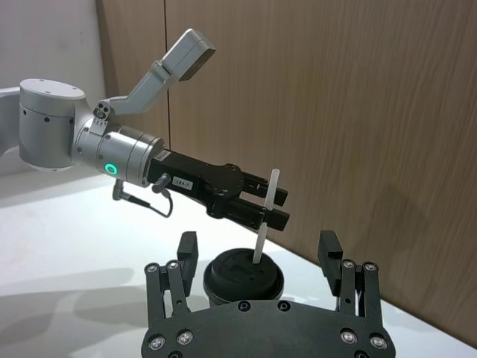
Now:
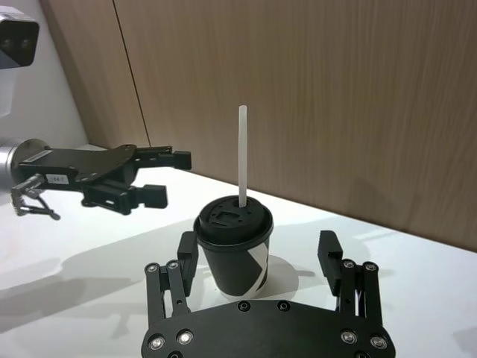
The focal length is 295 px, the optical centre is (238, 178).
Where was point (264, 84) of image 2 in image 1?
[294, 140]
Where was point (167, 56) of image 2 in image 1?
[205, 95]
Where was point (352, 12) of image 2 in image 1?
[391, 93]
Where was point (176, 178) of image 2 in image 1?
[190, 210]
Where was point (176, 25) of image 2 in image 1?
[219, 70]
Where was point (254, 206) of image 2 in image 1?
[267, 265]
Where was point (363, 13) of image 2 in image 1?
[402, 96]
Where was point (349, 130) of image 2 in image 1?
[371, 201]
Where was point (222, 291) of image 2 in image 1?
hidden
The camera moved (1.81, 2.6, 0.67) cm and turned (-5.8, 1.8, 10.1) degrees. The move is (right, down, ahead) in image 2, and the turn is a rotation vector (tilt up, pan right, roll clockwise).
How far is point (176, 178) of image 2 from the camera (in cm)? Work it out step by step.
Same point in image 1: (190, 210)
Lens distortion: small
With the camera's turn undone = (190, 210) rotated by (5.8, -1.8, -10.1) degrees = (185, 189)
Parallax in y = 189 − 178 = 11 px
Pixels from centre = 189 − 178 = 11 px
Depth = (focal length × move down − pixels from centre × move ahead) ÷ parallax = (295 × 2.6 − 11 × 0.67) ÷ 11 = (767 − 7.37) ÷ 11 = 759.63 ÷ 11 = 69.1 cm
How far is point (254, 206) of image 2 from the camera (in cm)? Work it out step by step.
Same point in image 1: (267, 265)
Lens distortion: small
With the camera's turn undone = (267, 265) rotated by (5.8, -1.8, -10.1) degrees = (269, 228)
Parallax in y = 228 − 206 = 22 px
Pixels from centre = 228 − 178 = 50 px
Depth = (focal length × move down − pixels from centre × move ahead) ÷ parallax = (295 × 2.6 − 50 × 0.67) ÷ 22 = (767 − 33.5) ÷ 22 = 733.5 ÷ 22 = 33.3 cm
